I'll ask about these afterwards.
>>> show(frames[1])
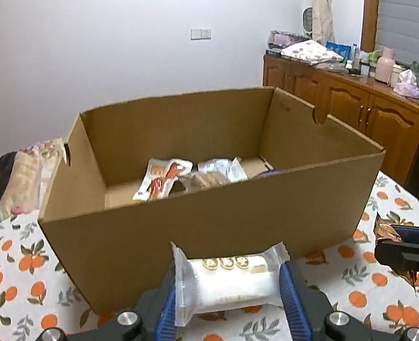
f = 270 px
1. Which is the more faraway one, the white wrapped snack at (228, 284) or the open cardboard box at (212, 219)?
the open cardboard box
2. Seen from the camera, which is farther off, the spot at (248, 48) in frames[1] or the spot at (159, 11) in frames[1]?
the spot at (248, 48) in frames[1]
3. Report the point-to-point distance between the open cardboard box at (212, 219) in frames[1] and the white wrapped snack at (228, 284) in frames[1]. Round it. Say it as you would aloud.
eight centimetres
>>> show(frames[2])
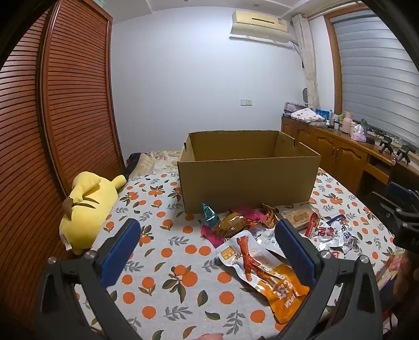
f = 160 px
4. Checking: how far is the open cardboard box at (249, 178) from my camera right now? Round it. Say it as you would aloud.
thirty centimetres
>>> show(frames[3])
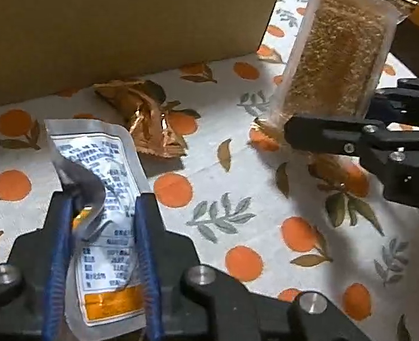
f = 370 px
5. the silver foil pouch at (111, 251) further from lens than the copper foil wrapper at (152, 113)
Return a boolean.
false
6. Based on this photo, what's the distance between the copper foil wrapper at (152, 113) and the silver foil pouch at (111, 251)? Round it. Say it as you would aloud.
ten centimetres
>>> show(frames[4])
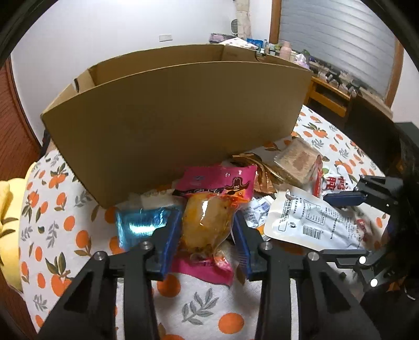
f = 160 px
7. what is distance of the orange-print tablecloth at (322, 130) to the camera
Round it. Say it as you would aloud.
twenty-eight centimetres
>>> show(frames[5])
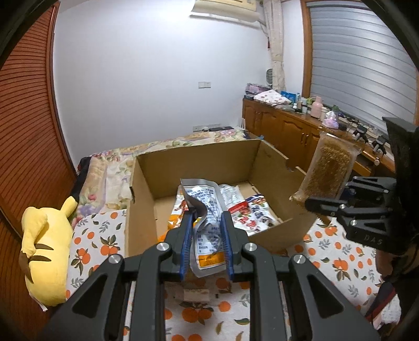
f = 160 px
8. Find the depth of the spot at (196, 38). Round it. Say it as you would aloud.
one hundred forty-three centimetres
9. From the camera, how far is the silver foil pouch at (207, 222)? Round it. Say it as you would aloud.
eleven centimetres
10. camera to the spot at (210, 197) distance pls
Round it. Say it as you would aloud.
thirteen centimetres
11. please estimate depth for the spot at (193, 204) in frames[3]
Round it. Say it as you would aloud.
eighteen centimetres
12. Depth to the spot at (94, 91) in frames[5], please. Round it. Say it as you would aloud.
one hundred thirty-three centimetres
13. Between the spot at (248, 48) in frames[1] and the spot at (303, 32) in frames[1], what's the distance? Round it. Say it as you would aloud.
sixty centimetres
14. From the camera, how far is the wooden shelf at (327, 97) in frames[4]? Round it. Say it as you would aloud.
ninety centimetres
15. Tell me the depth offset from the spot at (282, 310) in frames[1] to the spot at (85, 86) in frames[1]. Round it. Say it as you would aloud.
one hundred fifty-seven centimetres
